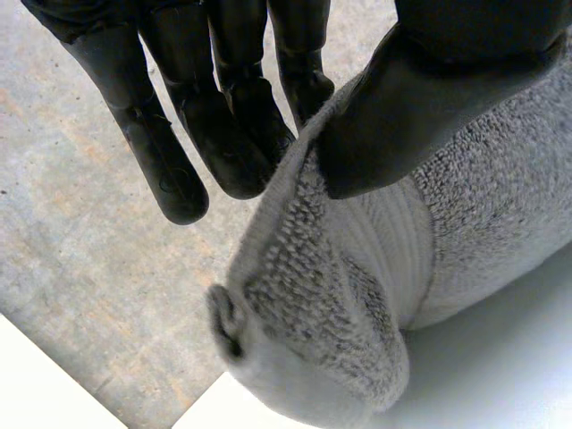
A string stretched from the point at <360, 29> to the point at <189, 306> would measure 67.3 centimetres.
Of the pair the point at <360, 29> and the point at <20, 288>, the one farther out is the point at <360, 29>.
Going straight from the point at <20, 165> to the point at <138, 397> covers 42.7 centimetres.
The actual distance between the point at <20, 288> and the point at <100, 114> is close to 30.8 centimetres.
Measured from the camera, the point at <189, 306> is 62.5 centimetres away.
